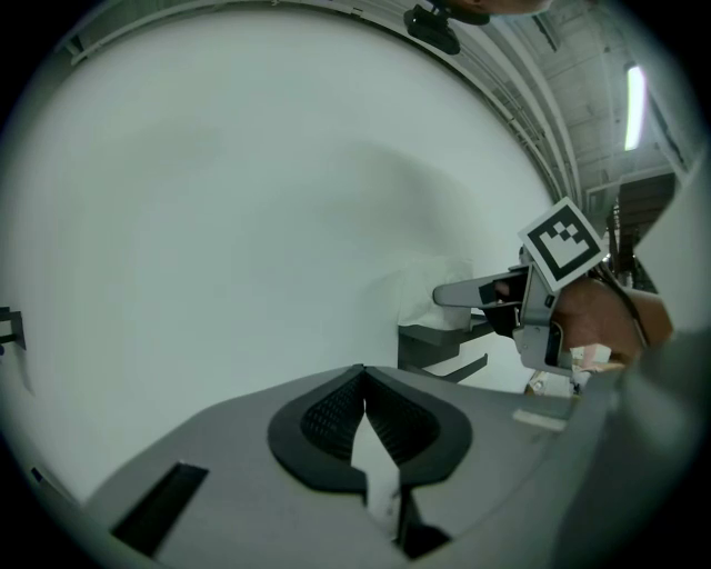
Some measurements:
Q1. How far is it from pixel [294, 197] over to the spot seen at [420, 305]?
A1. 9.2 in.

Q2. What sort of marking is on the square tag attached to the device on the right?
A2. It has a blocky black-and-white pattern inside a thick black border, like a fiducial marker.

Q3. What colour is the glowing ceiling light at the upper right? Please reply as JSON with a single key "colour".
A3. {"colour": "white"}

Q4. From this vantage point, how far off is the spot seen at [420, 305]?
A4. 8.9 in.

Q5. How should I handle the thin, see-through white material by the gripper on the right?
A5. Pinch it gently to avoid tearing.

